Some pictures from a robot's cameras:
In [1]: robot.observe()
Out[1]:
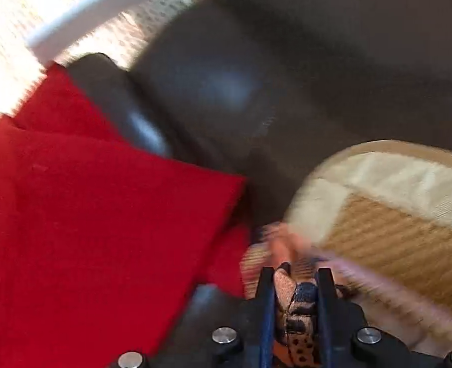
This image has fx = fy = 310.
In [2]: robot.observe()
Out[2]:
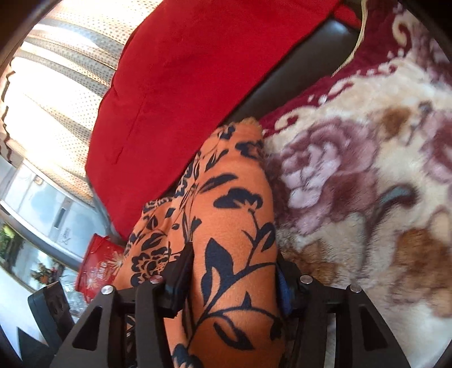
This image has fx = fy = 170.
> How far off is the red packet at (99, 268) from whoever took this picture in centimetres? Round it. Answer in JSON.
{"estimate_cm": 63}
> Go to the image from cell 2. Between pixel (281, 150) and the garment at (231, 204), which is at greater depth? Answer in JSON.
{"estimate": "pixel (281, 150)"}
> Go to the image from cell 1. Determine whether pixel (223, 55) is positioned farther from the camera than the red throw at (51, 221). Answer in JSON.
{"estimate": true}
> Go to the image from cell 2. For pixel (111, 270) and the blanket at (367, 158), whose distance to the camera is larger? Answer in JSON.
{"estimate": "pixel (111, 270)"}
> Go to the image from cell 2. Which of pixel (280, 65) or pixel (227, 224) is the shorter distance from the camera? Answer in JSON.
{"estimate": "pixel (227, 224)"}
